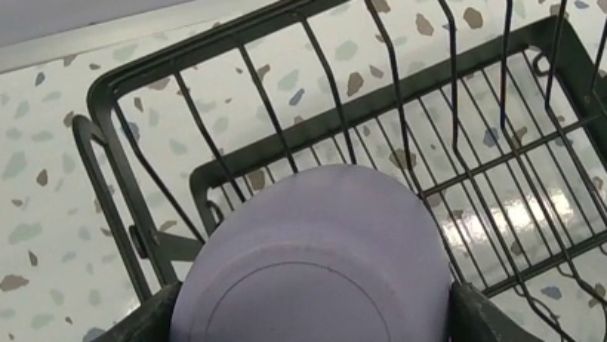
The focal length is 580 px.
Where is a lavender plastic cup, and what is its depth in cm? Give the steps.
Location: (308, 317)
Endpoints: (170, 323), (446, 323)
Span in pixels = 446 - 170 = 276 px
Real span ≈ 5.6 cm
Depth = focal length × real span / span in pixels = 580 × 5.6 / 276 = 11.8 cm
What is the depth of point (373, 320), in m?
0.109
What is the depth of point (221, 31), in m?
0.201
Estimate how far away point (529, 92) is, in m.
0.454
